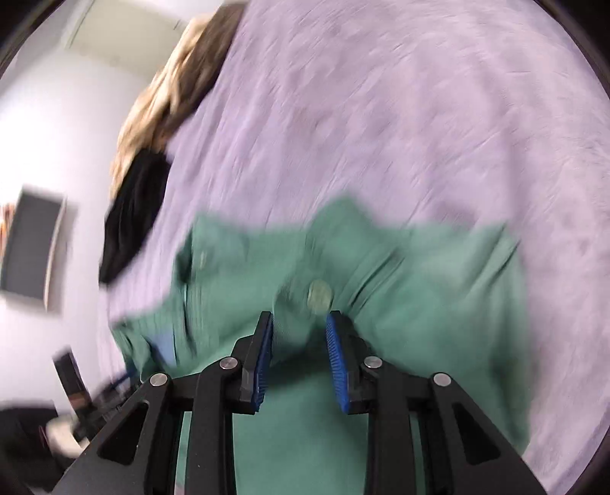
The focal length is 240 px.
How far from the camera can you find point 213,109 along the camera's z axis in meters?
0.34

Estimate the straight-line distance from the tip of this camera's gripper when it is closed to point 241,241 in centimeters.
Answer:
7.0

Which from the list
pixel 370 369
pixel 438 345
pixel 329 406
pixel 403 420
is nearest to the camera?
pixel 403 420

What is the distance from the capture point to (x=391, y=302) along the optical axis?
10.8cm

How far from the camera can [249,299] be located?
145mm

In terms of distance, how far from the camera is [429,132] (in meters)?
0.14

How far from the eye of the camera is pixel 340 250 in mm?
123

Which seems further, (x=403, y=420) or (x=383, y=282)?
(x=383, y=282)

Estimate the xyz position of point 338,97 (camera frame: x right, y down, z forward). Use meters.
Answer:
(0.037, -0.153, 0.181)

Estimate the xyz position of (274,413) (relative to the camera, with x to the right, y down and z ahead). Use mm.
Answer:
(-17, 104, 133)

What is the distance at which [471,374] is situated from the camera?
83 millimetres

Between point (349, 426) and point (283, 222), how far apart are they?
162 mm

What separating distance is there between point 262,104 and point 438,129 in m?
0.20

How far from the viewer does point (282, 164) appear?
209 mm

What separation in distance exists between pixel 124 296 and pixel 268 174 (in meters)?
0.48

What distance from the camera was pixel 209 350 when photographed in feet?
0.58

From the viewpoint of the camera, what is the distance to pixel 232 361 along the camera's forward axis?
77 mm

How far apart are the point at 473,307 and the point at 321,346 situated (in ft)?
0.29

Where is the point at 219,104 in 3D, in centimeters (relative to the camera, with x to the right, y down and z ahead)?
(-13.7, -26.7, 32.2)

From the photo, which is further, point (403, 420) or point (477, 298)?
point (477, 298)

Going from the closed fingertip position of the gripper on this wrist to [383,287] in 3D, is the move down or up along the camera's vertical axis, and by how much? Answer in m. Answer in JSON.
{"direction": "up", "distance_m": 0.023}

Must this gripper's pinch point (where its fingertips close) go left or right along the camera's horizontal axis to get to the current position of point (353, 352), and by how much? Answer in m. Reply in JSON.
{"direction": "right", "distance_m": 0.019}

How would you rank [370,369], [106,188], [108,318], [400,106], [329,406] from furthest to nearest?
[106,188], [108,318], [400,106], [329,406], [370,369]

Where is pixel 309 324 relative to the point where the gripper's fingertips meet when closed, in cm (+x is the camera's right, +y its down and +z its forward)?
(0.5, 0.1, 0.1)

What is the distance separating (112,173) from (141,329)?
74.3 centimetres

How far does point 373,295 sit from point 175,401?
10.0cm
